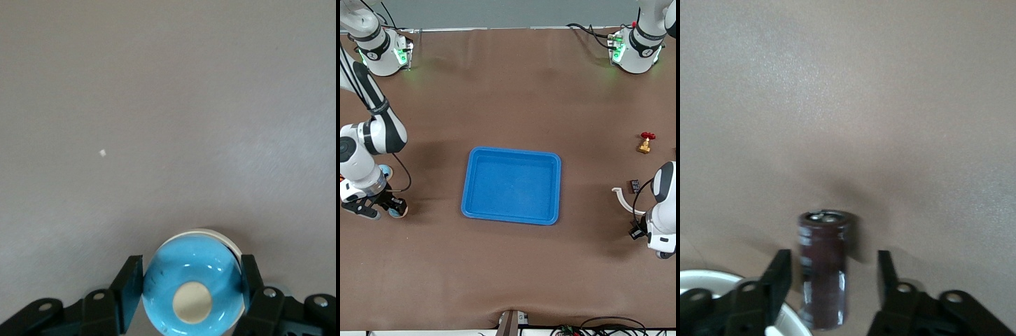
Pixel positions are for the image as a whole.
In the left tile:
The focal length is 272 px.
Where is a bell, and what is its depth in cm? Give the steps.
Location: (193, 290)
Edge pixels: (144, 282), (240, 282)
Apparent size = 240 − 144 = 96 px
Real size ≈ 5.0 cm
Depth = focal length × real size / apparent size = 272 × 5.0 / 96 = 14.2 cm
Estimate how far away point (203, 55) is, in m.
0.191
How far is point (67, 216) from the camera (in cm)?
18.9
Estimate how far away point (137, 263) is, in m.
0.146
